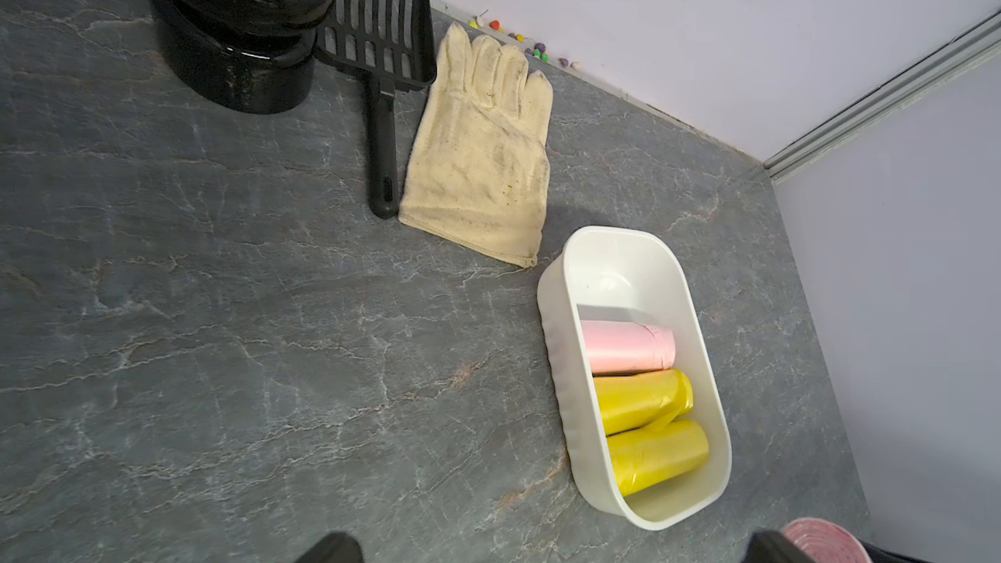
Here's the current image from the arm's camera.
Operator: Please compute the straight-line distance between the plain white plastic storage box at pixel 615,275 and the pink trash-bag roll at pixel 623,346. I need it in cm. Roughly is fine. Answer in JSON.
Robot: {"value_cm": 11}
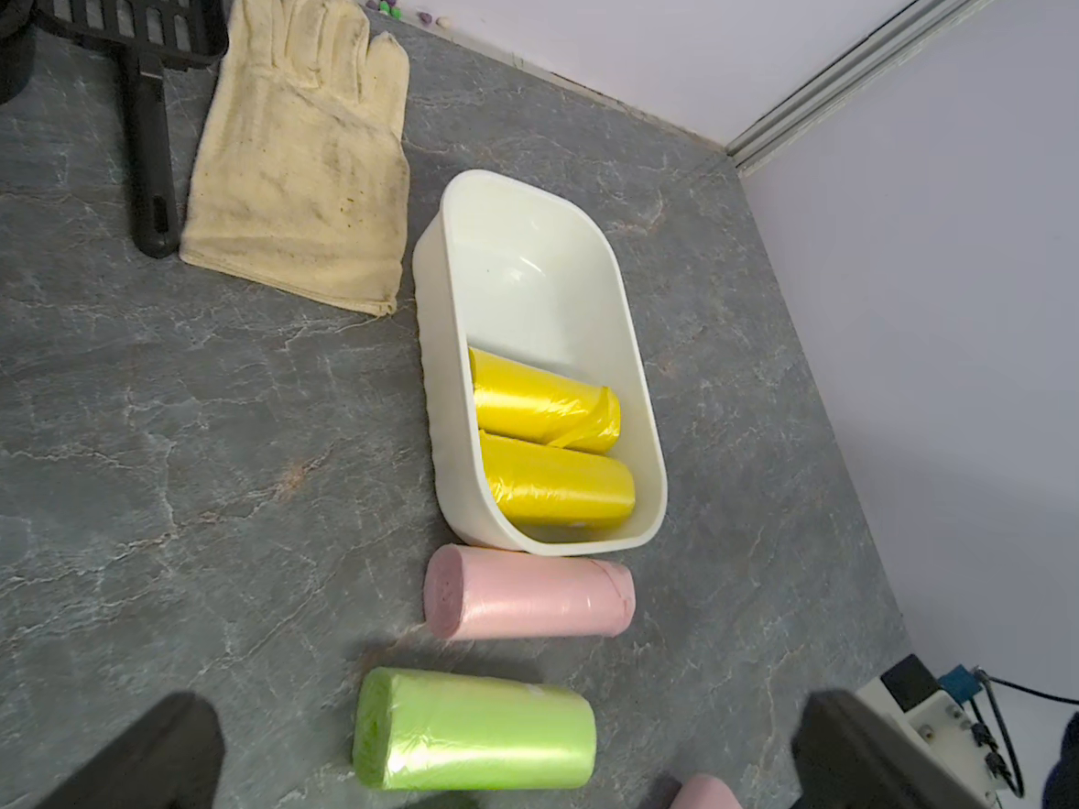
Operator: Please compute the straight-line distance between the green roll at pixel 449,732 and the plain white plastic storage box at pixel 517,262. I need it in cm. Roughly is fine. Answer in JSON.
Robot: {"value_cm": 32}
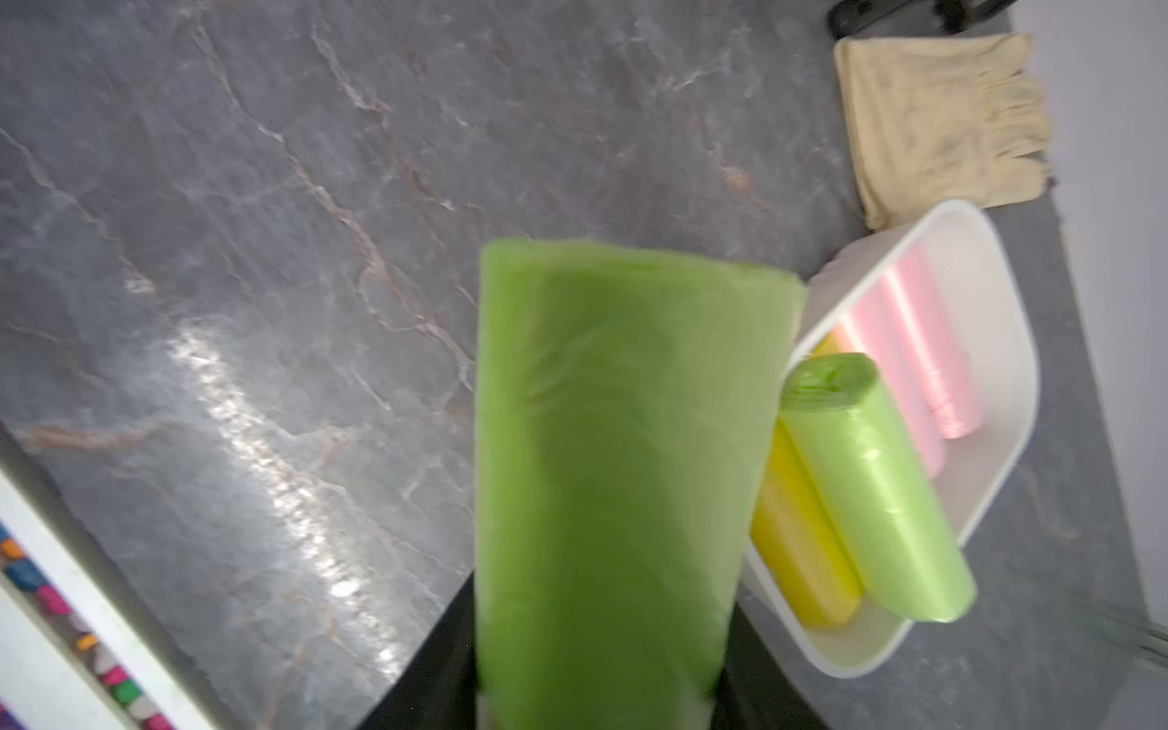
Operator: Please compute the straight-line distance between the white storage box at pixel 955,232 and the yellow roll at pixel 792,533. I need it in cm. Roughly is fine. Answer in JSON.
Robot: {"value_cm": 20}
